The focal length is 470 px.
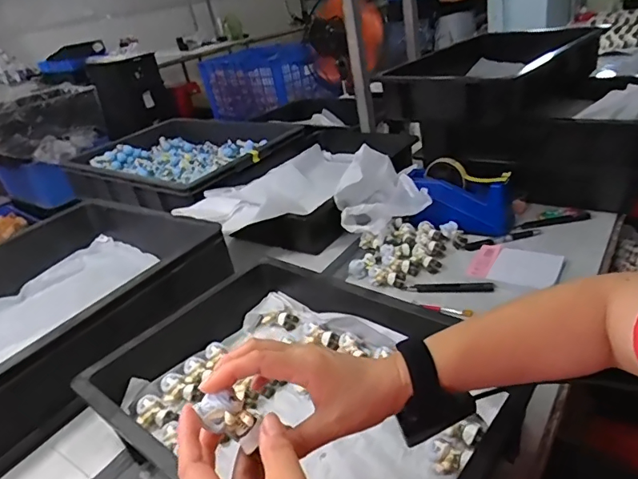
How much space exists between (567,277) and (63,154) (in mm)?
1921

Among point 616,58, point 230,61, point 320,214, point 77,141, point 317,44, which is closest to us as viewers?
point 320,214

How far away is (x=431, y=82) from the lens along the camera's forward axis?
77.2 centimetres

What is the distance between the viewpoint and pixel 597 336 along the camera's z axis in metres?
0.357

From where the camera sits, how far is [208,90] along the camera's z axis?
8.148ft

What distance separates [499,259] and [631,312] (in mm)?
375

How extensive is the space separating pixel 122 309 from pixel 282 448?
44.6 cm

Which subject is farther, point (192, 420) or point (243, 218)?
point (243, 218)

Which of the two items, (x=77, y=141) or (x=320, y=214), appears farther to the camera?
(x=77, y=141)

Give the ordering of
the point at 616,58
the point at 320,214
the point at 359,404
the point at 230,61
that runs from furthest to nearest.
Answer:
the point at 230,61 > the point at 616,58 > the point at 320,214 > the point at 359,404

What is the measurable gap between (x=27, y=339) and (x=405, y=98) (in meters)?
0.750

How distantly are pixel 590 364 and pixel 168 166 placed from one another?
107.0cm

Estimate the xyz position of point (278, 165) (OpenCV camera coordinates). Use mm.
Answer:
(-94, -172, 1102)

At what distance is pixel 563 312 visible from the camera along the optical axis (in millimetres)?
357

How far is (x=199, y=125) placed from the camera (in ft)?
4.485

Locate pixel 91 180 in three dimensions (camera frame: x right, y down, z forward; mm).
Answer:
(-550, -143, 1185)

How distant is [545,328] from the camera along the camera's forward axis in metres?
0.360

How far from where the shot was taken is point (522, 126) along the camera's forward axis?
0.744 metres

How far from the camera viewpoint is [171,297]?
2.550 ft

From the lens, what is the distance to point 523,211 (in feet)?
2.635

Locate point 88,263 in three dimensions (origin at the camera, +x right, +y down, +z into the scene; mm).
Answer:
(-450, 46, 956)

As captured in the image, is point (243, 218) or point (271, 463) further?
point (243, 218)

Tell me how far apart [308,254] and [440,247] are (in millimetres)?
246
